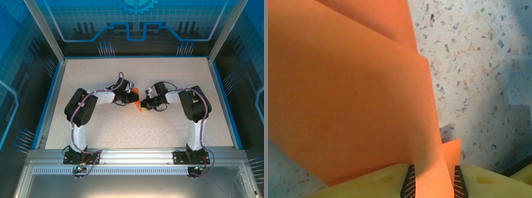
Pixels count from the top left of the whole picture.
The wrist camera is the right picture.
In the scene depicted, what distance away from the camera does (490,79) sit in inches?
5.15

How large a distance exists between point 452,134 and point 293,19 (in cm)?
7.8

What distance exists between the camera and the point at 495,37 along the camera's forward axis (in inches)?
5.05

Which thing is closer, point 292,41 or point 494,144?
point 292,41

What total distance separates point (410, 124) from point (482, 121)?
0.05 metres

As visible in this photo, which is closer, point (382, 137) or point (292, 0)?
point (292, 0)

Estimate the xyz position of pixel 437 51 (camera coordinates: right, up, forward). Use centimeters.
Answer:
(1.5, 1.9, 11.0)

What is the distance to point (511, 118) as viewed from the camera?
145mm

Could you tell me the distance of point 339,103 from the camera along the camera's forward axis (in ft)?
0.29

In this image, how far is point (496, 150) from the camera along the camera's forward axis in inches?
5.58

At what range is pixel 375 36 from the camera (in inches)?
3.51

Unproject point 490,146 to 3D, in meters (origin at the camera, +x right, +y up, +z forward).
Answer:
(0.046, -0.024, 0.139)

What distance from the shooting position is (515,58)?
13.9 centimetres

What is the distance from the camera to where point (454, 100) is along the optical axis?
0.12 meters
